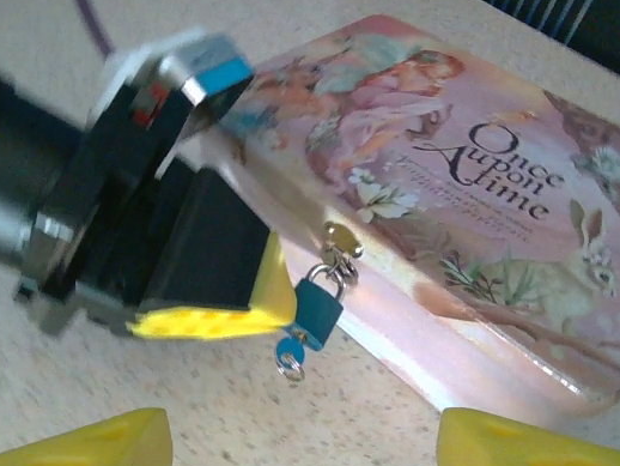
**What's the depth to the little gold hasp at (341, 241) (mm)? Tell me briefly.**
219 mm, roughly.

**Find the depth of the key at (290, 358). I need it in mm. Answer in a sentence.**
I'd say 195 mm.

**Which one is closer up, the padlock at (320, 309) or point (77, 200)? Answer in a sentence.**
Point (77, 200) is nearer.

